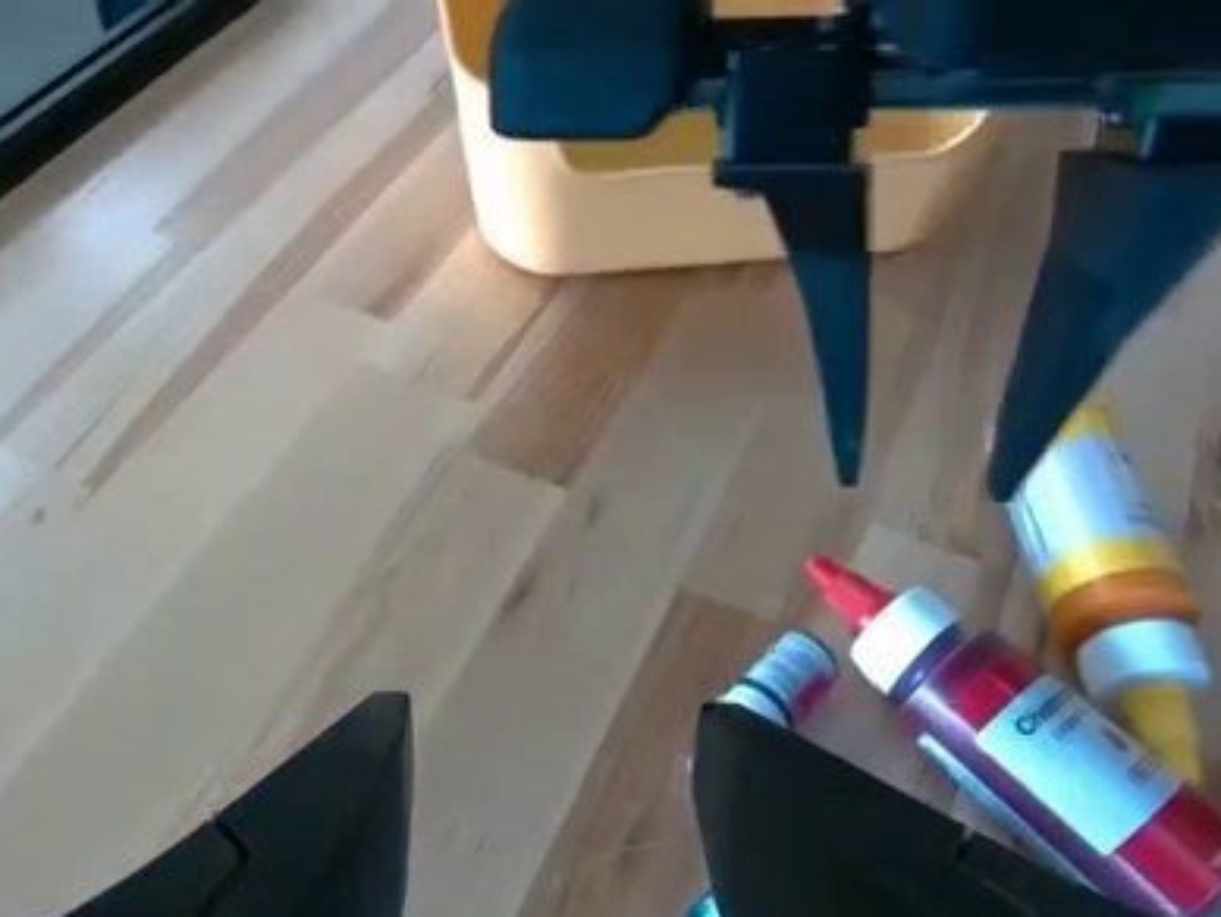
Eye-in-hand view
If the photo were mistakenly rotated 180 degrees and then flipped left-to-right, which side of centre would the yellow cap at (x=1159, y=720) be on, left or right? right
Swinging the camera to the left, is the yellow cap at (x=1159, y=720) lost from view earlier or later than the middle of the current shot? earlier
